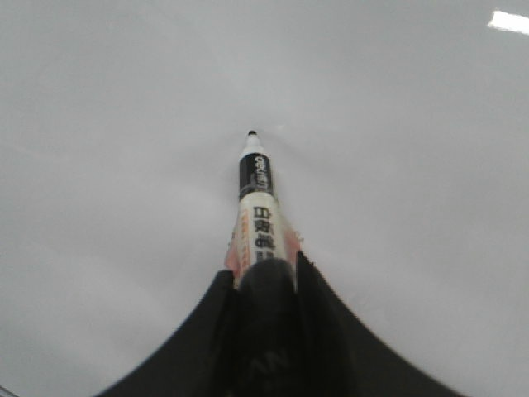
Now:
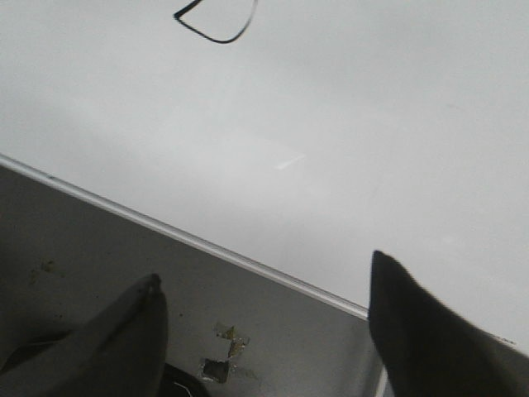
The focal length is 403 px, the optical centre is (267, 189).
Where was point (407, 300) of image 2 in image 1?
on the gripper
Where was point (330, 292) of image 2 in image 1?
out of view
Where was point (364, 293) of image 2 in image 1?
out of view
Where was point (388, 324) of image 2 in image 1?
on the gripper
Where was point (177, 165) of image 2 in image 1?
out of view
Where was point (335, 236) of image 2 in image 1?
out of view
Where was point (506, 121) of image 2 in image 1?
out of view
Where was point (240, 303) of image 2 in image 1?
out of view
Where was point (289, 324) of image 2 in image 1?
out of view
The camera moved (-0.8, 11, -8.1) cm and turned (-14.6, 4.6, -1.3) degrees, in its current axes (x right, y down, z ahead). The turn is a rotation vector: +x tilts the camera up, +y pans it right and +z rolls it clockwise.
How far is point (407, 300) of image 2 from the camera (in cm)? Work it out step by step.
Same point in image 1: it moves with the camera, so can't triangulate
Depth by eye ≈ 9.2 cm
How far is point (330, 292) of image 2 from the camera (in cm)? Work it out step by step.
Same point in image 1: out of view, so can't triangulate
Depth by eye ≈ 44.1 cm
